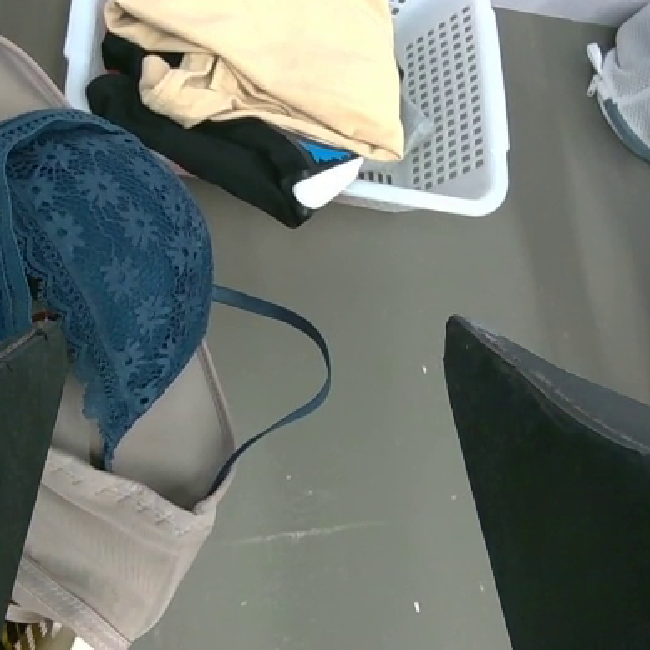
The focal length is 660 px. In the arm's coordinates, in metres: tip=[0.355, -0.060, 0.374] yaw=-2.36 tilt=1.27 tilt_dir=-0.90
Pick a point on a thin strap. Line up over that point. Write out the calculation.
Thin strap: at (229, 298)
Spot straight below the gripper: (156, 405)
Offset right in the picture ≈ 0.040 m
Offset up in the picture ≈ 0.059 m
Picture right, in the arm's axes = (cos(yaw), sin(yaw)) = (cos(-2.36), sin(-2.36)) = (-0.710, -0.704)
Picture up, in the arm's axes = (-sin(yaw), cos(yaw)) = (0.704, -0.710)
Move = offset right × picture right + offset up × picture up = 0.040 × (-0.710, -0.704) + 0.059 × (0.704, -0.710) = (0.013, -0.070) m
Goal = tip + move = (0.355, -0.060) + (0.013, -0.070) = (0.368, -0.130) m
Distance to move = √(0.013² + (-0.070)²) = 0.071 m
Lined up before the move (within 0.02 m)? 0.071 ≥ 0.02, so no
